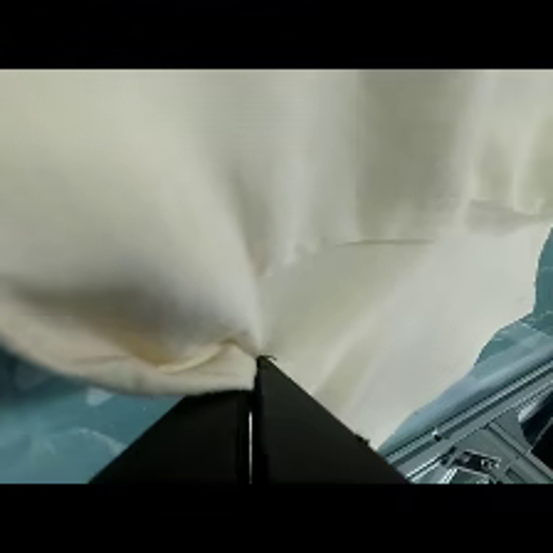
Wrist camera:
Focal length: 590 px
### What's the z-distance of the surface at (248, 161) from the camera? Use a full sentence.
The surface at (248, 161) lies at roughly 13.4 cm from the camera.

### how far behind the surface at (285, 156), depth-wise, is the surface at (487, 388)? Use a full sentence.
Behind the surface at (285, 156), at a greater camera distance, sits the surface at (487, 388), by 25.5 cm.

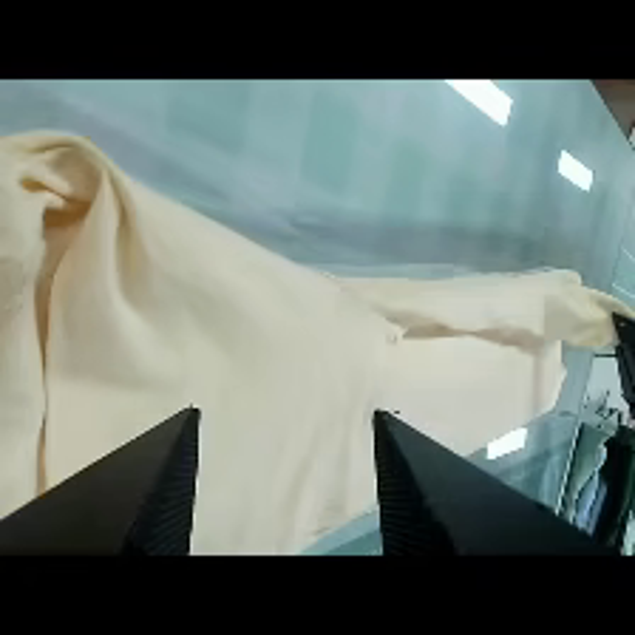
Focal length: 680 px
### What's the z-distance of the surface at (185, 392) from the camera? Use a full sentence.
The surface at (185, 392) lies at roughly 26.0 cm from the camera.

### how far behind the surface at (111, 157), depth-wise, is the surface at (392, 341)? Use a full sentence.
Behind the surface at (111, 157), at a greater camera distance, sits the surface at (392, 341), by 17.7 cm.

